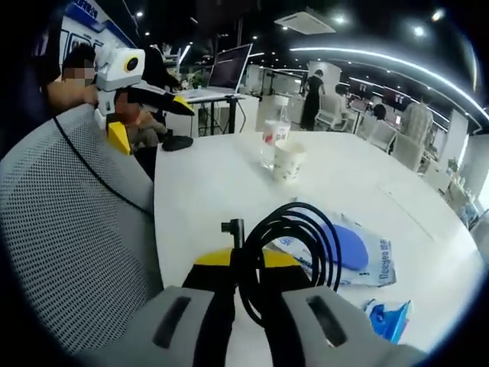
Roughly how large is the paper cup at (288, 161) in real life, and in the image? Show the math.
Physical size: about 9.2 cm
Endpoints: (287, 182), (291, 141)
Size in the image = sqrt((291 - 287)^2 + (182 - 141)^2) = 41 px
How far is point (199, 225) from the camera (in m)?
0.236
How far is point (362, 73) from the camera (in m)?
2.996
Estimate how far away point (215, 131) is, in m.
1.801
